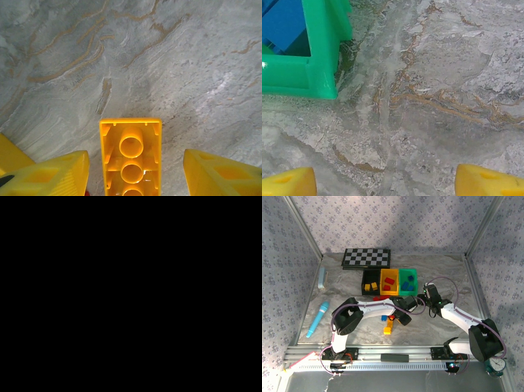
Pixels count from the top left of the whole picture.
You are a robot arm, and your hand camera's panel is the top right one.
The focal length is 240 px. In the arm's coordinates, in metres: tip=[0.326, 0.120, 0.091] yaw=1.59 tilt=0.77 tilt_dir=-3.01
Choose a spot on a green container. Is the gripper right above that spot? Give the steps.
Green container: at (323, 31)
Spot straight below the gripper: (397, 172)
Offset right in the picture ~ -0.032 m
Offset up in the picture ~ 0.073 m
Picture right, in the arm's axes = (cos(yaw), sin(yaw)) = (cos(1.59), sin(1.59)) = (-0.019, 1.000)
Picture up, in the arm's axes = (-sin(yaw), cos(yaw)) = (-1.000, -0.019)
Move = offset right * picture right + offset up * picture up = -0.032 * (-0.019, 1.000) + 0.073 * (-1.000, -0.019) = (-0.072, -0.033) m
Goal = tip + move = (0.326, 0.120) + (-0.072, -0.033) = (0.254, 0.087) m
Distance to move = sqrt((-0.072)**2 + (-0.033)**2) = 0.079 m
Lined up (within 0.02 m)? 0.079 >= 0.02, so no
